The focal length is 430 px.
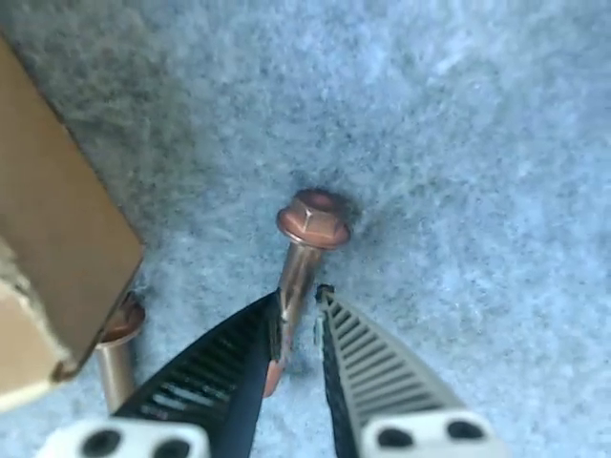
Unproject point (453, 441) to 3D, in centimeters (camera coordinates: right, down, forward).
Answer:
(2.5, 3.6, 7.4)

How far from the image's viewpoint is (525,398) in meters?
0.163

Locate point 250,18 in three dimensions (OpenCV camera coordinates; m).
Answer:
(-0.013, -0.049, 0.100)

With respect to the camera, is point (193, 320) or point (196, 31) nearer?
point (196, 31)

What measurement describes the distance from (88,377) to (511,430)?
0.161 m

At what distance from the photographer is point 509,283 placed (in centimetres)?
13.8

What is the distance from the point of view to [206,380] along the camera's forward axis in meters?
0.091

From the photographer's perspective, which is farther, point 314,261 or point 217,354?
point 314,261

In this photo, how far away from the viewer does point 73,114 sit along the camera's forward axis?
109 mm

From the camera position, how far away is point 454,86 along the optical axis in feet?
0.358

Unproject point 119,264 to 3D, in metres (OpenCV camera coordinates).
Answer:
(-0.050, 0.010, 0.116)

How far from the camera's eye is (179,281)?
133 mm

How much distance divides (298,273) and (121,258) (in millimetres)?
49

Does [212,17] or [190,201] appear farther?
[190,201]

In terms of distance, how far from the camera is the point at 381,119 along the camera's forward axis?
11.2 centimetres

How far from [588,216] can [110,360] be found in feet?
0.494

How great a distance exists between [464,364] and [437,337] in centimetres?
1.7

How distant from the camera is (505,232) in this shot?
129 millimetres

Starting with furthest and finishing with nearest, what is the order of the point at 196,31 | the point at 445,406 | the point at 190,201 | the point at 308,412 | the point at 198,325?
1. the point at 308,412
2. the point at 198,325
3. the point at 190,201
4. the point at 196,31
5. the point at 445,406

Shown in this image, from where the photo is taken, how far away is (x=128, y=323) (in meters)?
0.132

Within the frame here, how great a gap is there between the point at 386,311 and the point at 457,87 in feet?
0.235

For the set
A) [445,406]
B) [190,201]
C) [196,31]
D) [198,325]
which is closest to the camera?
[445,406]

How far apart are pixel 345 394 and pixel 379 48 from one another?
7.9cm
